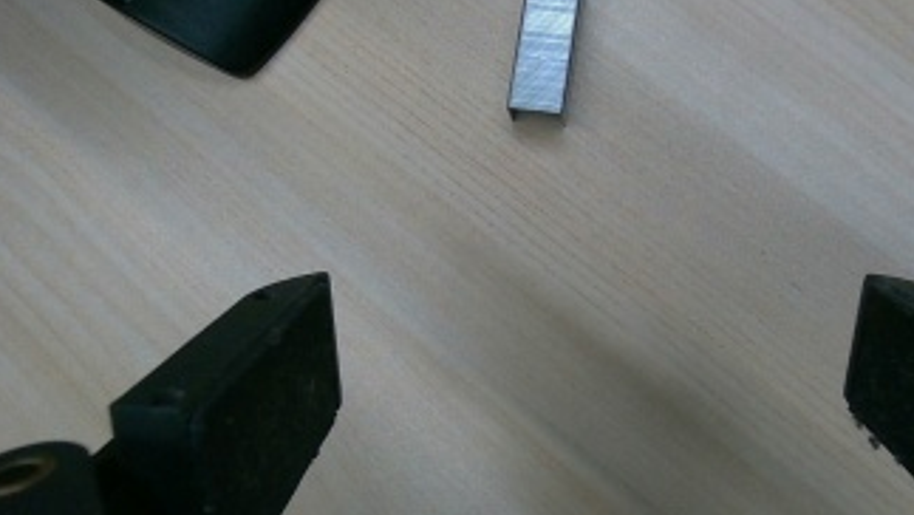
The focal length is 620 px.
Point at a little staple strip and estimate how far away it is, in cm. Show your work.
Location: (547, 41)
Endpoints: (518, 38), (572, 46)
Size in pixels = sqrt((572 - 518)^2 + (46 - 38)^2) = 55 px
Real size: about 1.2 cm
Depth = focal length * real size / size in pixels = 620 * 1.2 / 55 = 13.5 cm
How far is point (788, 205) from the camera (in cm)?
13.8
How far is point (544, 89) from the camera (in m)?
0.134
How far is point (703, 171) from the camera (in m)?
0.140
